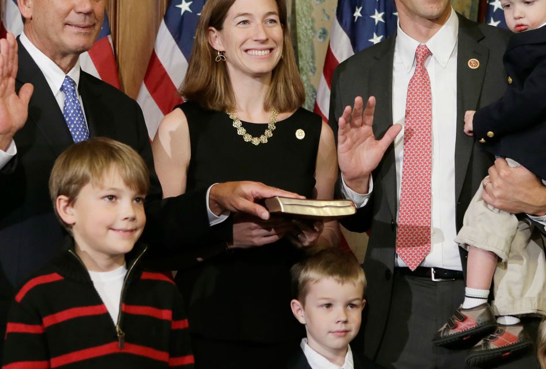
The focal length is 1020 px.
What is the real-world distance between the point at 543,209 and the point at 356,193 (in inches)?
23.5

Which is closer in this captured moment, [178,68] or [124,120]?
[124,120]

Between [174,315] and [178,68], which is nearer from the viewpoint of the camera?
[174,315]

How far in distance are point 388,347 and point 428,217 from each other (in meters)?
0.44

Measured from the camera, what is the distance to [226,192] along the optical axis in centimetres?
307

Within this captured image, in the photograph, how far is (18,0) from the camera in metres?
3.41

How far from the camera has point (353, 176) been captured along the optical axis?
3292mm

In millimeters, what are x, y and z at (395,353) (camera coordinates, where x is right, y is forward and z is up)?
(391, 3257, -539)

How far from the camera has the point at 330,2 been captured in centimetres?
518

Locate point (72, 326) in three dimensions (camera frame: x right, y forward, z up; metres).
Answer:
(-0.53, 2.74, -0.38)

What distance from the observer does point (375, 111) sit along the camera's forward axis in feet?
11.2

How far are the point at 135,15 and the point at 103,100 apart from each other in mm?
1624

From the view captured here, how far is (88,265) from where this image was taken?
286 centimetres

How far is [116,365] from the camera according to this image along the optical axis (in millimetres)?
2733

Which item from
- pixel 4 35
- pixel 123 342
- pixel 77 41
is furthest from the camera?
pixel 4 35

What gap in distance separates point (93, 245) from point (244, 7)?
106 centimetres

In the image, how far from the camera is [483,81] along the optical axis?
3367mm

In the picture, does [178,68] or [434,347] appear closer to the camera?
[434,347]

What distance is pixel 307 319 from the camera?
320 cm

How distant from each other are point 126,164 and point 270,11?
34.8 inches

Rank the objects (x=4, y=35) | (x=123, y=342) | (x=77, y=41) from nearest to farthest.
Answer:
1. (x=123, y=342)
2. (x=77, y=41)
3. (x=4, y=35)

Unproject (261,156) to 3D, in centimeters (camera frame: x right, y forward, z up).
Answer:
(-4, 337, 9)

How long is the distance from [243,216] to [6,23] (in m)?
2.01
